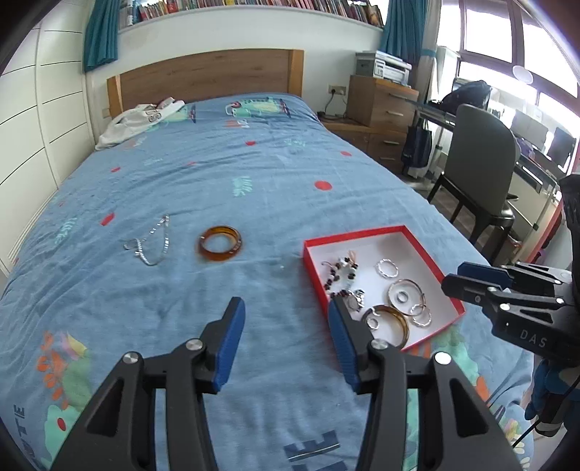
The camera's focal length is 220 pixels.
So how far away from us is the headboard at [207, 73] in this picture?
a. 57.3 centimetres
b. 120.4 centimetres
b
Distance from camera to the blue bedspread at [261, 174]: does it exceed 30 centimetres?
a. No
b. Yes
b
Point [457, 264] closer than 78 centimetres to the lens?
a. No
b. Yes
b
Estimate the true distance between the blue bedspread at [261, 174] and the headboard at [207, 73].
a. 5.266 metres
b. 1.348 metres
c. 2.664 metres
b
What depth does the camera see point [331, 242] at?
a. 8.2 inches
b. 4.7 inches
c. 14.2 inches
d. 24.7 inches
c
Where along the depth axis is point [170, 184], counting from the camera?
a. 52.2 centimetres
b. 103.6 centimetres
a
